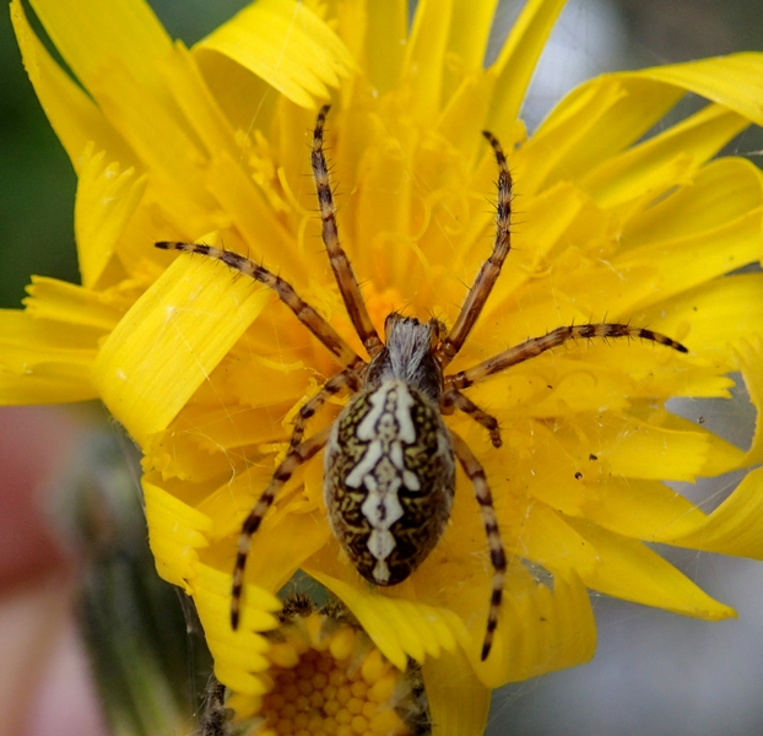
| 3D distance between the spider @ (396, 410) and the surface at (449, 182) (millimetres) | 12 |
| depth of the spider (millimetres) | 51 |
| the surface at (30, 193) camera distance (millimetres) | 60 |
